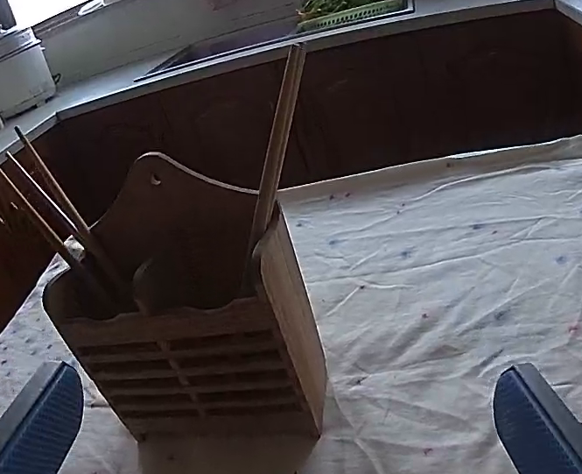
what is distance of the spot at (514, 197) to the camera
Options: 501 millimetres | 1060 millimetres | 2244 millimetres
501 millimetres
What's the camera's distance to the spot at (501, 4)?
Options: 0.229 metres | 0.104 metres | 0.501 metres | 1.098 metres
1.098 metres
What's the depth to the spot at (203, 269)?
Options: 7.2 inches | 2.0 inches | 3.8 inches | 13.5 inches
13.5 inches
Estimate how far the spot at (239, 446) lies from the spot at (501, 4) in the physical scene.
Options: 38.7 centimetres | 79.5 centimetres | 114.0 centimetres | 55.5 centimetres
114.0 centimetres
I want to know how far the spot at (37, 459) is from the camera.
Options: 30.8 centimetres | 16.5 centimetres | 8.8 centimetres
8.8 centimetres
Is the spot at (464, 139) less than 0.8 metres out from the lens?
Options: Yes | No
No
